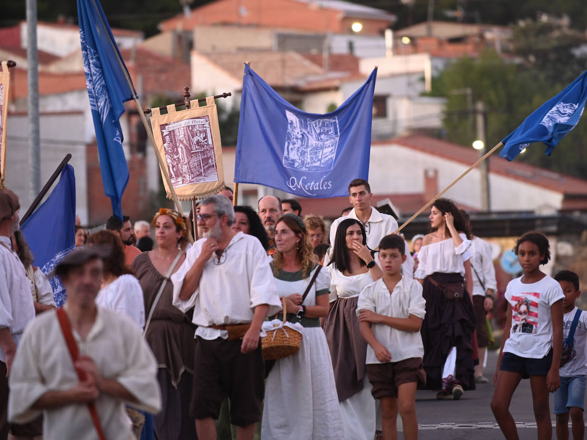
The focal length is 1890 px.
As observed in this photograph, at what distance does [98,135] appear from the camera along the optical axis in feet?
57.8

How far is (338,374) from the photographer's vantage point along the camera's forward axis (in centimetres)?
1661

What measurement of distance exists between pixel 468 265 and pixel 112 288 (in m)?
10.8

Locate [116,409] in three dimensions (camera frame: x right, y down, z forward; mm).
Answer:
(-856, 918, 9145)

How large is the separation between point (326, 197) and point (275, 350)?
5924 millimetres

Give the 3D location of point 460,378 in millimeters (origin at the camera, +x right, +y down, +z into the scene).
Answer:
(1935, 1837, 21891)

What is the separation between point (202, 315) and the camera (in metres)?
13.7

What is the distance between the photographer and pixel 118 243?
490 inches

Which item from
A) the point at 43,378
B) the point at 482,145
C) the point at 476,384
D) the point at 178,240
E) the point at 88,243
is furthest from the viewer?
the point at 482,145

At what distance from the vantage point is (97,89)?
18.0 m

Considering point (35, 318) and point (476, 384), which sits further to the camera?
point (476, 384)

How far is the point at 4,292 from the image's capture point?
12.9m

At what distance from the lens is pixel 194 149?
18.2 m

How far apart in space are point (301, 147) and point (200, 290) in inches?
261

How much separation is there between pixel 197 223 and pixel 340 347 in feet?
6.24

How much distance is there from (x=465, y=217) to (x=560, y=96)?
2494 mm

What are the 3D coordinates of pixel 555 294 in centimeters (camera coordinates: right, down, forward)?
(206, 59, 1482)

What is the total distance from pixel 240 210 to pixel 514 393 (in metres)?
8.23

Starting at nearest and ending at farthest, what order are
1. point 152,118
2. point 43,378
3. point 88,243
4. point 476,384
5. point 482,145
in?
point 43,378 < point 88,243 < point 152,118 < point 476,384 < point 482,145

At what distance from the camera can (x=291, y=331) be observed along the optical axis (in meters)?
14.4

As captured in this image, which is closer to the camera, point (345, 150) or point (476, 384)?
point (345, 150)

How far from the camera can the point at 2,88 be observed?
17556 mm

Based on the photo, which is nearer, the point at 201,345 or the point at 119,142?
the point at 201,345
